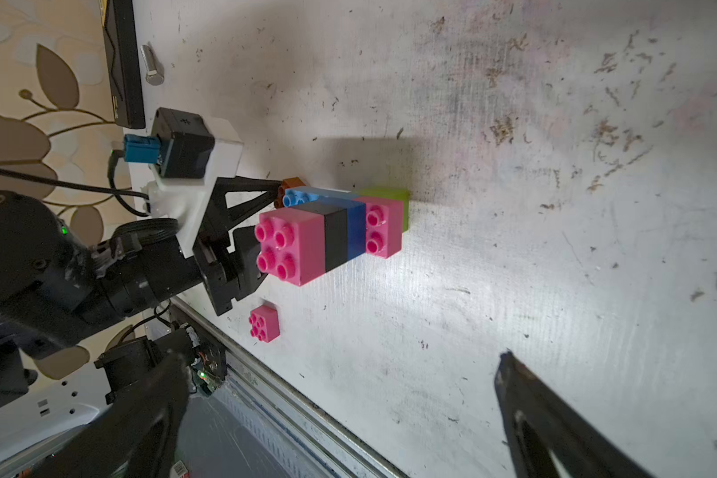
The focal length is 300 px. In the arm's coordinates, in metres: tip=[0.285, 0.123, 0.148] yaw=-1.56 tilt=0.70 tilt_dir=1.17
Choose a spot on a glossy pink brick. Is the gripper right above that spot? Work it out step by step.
Glossy pink brick: pixel (264, 316)
Going straight down, the gripper lands at: (470, 249)
Error right in the picture ≈ -0.222 m
Error up in the picture ≈ -0.126 m
Picture right, in the arm's axes = (cos(yaw), sin(yaw)) = (cos(-1.56), sin(-1.56)) = (0.011, -1.000)
Picture up, in the arm's axes = (-sin(yaw), cos(yaw)) = (1.000, 0.011)
Move = error right * picture right + error up * picture up = -0.222 * (0.011, -1.000) + (-0.126) * (1.000, 0.011) = (-0.128, 0.221) m
Target = tip + move = (0.285, 0.123) + (-0.128, 0.221) = (0.157, 0.344) m
Distance to move = sqrt((-0.128)^2 + 0.221^2) = 0.255 m
Lined up (within 0.02 m)? 0.255 >= 0.02, so no
